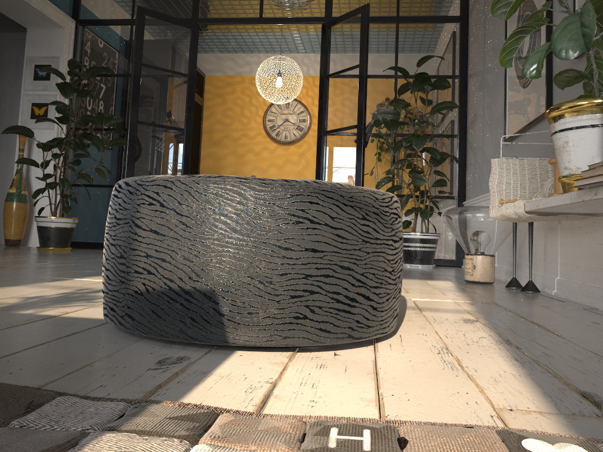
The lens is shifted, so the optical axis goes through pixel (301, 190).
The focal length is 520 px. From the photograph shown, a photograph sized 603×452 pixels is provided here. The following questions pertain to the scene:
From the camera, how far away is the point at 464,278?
3.29 meters

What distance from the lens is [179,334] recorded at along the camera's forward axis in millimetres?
982

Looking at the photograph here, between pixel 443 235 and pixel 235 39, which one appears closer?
pixel 443 235

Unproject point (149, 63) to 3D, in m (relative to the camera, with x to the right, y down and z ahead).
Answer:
(-1.45, -1.20, 4.96)

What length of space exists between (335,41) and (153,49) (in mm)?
1742

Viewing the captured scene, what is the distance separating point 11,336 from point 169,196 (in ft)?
1.41

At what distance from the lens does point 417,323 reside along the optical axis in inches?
56.1

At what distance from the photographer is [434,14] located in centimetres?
501

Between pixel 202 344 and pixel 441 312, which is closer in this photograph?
pixel 202 344

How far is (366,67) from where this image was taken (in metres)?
4.60

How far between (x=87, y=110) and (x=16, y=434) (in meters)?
5.33

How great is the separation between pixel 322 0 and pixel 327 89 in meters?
0.93

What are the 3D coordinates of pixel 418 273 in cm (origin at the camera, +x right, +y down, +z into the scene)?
(81, 58, 362)

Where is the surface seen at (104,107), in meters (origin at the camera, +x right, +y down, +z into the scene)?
(-2.02, -0.85, 5.35)

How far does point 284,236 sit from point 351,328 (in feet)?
0.78

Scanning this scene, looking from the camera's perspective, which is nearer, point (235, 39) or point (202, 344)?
point (202, 344)

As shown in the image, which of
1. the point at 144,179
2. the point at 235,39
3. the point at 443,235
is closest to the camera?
the point at 144,179

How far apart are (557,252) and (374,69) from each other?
3013 mm

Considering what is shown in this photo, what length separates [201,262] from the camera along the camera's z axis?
974 millimetres

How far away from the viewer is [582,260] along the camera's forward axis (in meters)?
2.17

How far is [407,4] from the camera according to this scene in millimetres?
5055

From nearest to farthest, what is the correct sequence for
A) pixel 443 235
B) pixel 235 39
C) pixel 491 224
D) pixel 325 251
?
pixel 325 251 → pixel 491 224 → pixel 443 235 → pixel 235 39

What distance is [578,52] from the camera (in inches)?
58.5
